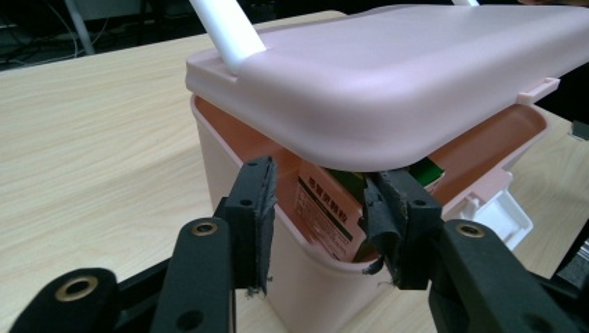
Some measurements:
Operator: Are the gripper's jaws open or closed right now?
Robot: They're open.
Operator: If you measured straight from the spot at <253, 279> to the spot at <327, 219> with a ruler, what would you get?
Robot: Close to 175 mm.
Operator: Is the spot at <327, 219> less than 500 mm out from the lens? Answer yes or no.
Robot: yes
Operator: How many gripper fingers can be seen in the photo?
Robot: Two fingers.
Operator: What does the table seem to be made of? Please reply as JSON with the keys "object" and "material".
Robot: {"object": "table", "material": "light wood or wood-look laminate"}
